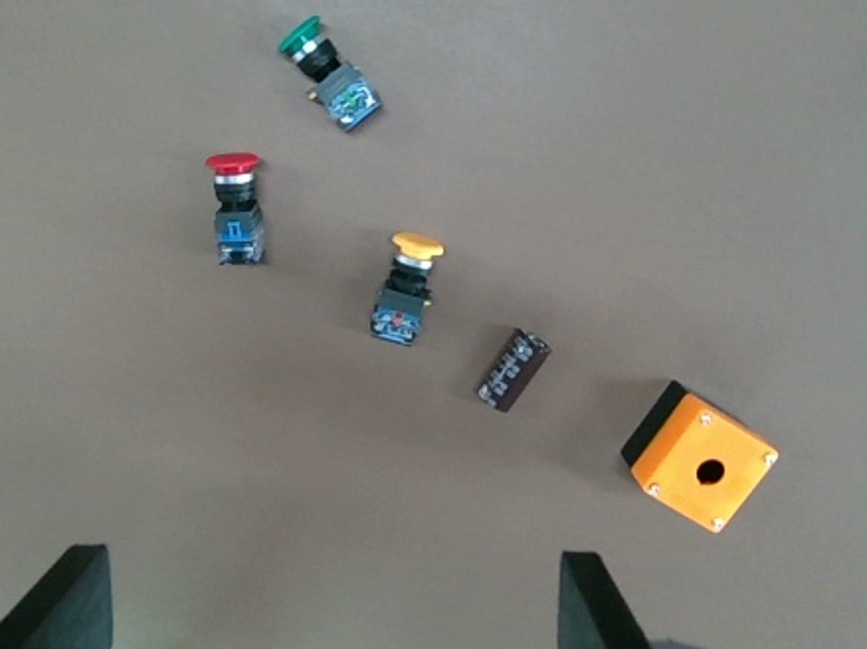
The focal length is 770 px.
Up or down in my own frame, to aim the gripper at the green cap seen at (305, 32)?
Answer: It's up.
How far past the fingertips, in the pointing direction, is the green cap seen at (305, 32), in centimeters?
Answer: About 39.1 cm along the axis.
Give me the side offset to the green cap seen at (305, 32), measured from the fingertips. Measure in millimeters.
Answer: 46 mm left or so.
